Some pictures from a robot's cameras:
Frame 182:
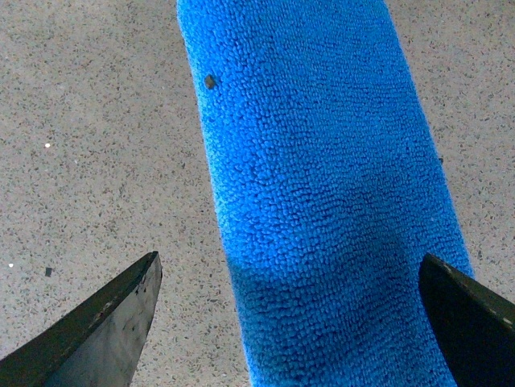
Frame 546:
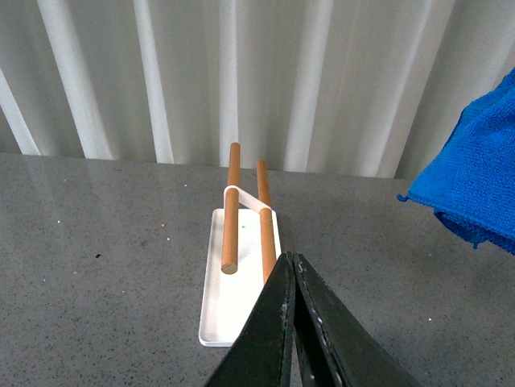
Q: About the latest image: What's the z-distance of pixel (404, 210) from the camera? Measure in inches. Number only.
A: 24.0
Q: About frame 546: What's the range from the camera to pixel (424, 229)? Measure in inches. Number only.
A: 22.1
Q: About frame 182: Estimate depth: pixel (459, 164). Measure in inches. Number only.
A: 9.8
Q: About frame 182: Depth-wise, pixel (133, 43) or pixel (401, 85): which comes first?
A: pixel (401, 85)
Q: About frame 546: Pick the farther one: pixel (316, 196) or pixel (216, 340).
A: pixel (316, 196)
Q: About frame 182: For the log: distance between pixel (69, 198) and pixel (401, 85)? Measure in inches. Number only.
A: 10.4
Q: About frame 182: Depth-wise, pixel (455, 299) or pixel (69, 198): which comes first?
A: pixel (455, 299)
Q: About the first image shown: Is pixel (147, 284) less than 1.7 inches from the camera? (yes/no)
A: No.
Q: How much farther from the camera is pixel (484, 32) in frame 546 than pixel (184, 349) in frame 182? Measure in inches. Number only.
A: 11.4
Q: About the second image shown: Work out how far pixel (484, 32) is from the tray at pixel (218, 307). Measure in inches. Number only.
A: 23.8
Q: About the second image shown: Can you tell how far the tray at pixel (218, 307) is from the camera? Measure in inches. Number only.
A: 15.6
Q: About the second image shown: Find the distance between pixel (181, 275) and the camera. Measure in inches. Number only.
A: 17.5
